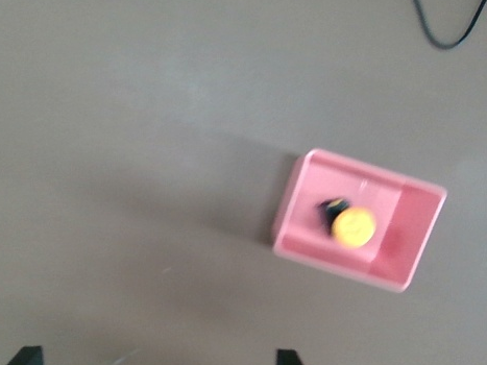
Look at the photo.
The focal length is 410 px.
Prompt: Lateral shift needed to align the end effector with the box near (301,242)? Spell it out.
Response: one hundred forty-two millimetres to the right

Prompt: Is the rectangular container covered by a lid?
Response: No, it is uncovered.

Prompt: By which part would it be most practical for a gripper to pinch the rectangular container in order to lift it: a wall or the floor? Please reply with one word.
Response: Wall

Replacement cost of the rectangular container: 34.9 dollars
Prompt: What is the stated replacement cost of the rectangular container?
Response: 34.9 dollars

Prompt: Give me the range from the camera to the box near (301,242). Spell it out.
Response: four hundred sixty-four millimetres

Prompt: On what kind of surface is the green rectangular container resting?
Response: The container is pink rather than green, and it rests on a plain grey surface.

